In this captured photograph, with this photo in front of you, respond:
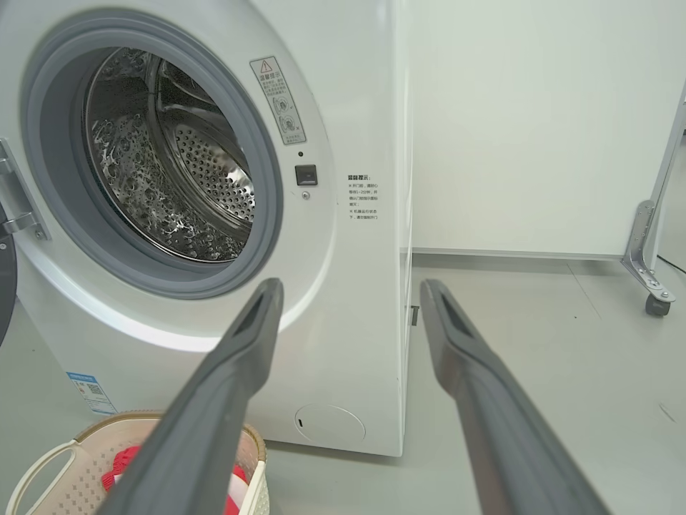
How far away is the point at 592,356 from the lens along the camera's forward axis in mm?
704

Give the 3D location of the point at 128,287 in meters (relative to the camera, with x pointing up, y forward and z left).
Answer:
(-0.041, 0.470, 0.291)

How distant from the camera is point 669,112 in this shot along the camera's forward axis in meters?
0.73

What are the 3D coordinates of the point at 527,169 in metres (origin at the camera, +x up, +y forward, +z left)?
(0.206, 0.844, -0.432)

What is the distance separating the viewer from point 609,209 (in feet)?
2.78

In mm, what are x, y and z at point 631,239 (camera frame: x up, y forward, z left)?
(46, 870, -715)

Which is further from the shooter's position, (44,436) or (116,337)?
(44,436)

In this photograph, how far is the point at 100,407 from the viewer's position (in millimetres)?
594

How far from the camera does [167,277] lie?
459 mm

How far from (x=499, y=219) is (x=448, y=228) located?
12.7cm

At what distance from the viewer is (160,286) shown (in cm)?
45.2

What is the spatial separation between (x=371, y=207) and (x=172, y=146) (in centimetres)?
61.0

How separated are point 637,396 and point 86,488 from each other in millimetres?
896

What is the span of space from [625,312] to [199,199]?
1027 mm

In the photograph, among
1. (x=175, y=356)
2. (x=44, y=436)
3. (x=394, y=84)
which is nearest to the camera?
(x=394, y=84)

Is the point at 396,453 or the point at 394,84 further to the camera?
the point at 396,453

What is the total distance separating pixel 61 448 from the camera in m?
0.41

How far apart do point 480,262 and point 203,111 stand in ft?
2.77

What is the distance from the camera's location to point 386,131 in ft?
1.01

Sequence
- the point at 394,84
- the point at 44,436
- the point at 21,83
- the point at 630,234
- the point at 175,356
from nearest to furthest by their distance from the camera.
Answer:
1. the point at 394,84
2. the point at 21,83
3. the point at 175,356
4. the point at 44,436
5. the point at 630,234

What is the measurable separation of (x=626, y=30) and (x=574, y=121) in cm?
17.6

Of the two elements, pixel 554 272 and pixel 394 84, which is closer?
pixel 394 84

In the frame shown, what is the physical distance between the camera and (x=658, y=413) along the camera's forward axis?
574 mm
